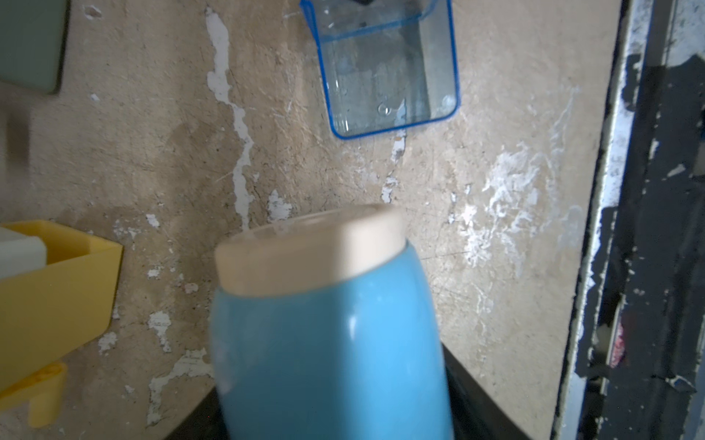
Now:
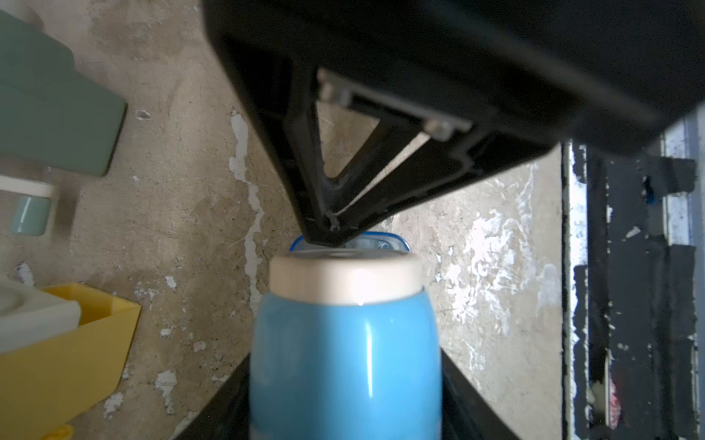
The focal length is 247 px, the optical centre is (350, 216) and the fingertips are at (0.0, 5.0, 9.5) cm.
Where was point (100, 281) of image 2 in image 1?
[73, 218]
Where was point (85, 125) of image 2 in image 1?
[13, 19]
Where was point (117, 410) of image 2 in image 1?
[112, 348]
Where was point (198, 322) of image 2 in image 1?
[188, 263]
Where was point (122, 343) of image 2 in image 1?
[106, 284]
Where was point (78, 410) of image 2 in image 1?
[69, 347]
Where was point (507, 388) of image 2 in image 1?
[513, 330]
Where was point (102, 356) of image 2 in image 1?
[85, 297]
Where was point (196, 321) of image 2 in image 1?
[186, 262]
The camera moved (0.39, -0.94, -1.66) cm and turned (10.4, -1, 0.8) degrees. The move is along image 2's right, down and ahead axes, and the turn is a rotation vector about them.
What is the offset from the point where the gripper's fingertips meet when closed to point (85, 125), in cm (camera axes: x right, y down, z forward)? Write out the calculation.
In image 1: (13, 19)
Lens distortion: small
Corrected for the turn = (13, 19) rotated by (-10.4, 1, -0.8) degrees = (59, 91)
Shift in y = 91 - 125 = -34 px
Pixels from centre = 91 - 216 = -125 px
Depth = (focal length × move down - pixels from centre × move ahead) / shift = (247 × (-0.94) - (-125) × (-1.66)) / (-34) = (-232.18 - 207.5) / (-34) = -439.68 / (-34) = 12.9 cm
Right of the camera ≈ -13.9 cm
Down from the camera ≈ -4.5 cm
From the fingertips = (right, down, depth) - fingertips = (-13.9, -4.5, 12.9) - (0.0, 5.0, 9.5) = (-13.9, -9.5, 3.4) cm
If I closed now, would that point be between the fingertips? no
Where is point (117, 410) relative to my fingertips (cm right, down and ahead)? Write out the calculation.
In image 1: (112, 348)
Lens distortion: small
Corrected for the turn = (112, 348) rotated by (-10.4, 1, -0.8) degrees = (93, 413)
Shift in x = 93 - 117 = -24 px
Pixels from centre = 93 - 350 = -257 px
Depth = (focal length × move right - pixels from centre × move ahead) / shift = (247 × 0.39 - (-257) × (-1.66)) / (-24) = (96.33 - 426.62) / (-24) = -330.29 / (-24) = 13.8 cm
Right of the camera ≈ -13.0 cm
Down from the camera ≈ 10.2 cm
From the fingertips = (right, down, depth) - fingertips = (-13.0, 10.2, 13.8) - (0.0, 5.0, 9.5) = (-13.0, 5.2, 4.3) cm
If I closed now, would that point be between the fingertips? no
